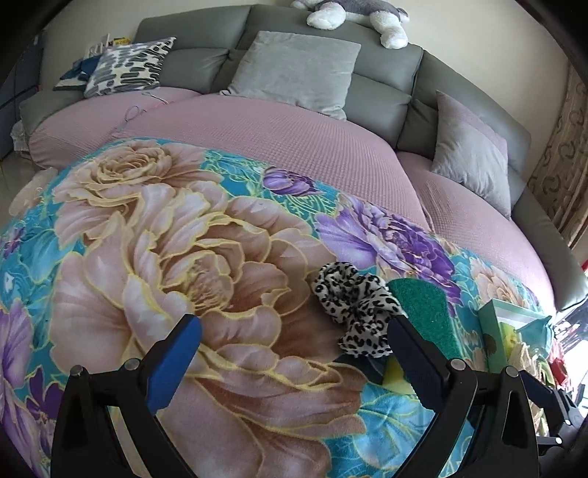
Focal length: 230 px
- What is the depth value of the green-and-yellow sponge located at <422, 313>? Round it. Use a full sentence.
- The green-and-yellow sponge located at <422, 313> sits 16 cm from the camera.
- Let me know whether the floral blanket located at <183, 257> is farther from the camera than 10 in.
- No
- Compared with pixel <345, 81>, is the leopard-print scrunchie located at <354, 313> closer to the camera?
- Yes
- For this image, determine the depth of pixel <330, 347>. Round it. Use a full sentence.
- Seen from the camera, pixel <330, 347> lies at a depth of 15 cm.
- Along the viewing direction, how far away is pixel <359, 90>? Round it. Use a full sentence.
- Looking through the camera, pixel <359, 90> is about 64 cm away.
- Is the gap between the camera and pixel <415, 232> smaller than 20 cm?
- No
